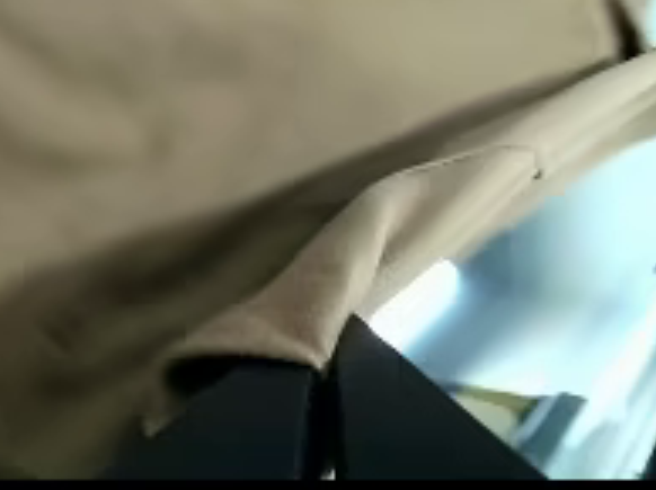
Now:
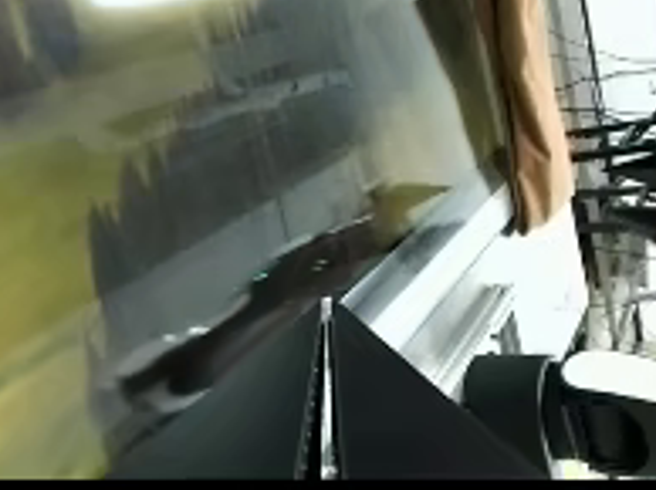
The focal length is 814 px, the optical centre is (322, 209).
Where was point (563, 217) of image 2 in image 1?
out of view
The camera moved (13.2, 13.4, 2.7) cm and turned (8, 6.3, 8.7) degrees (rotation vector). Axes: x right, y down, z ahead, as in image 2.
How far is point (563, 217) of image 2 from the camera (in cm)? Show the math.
In image 1: out of view, so can't triangulate
Estimated depth ≈ 114.2 cm
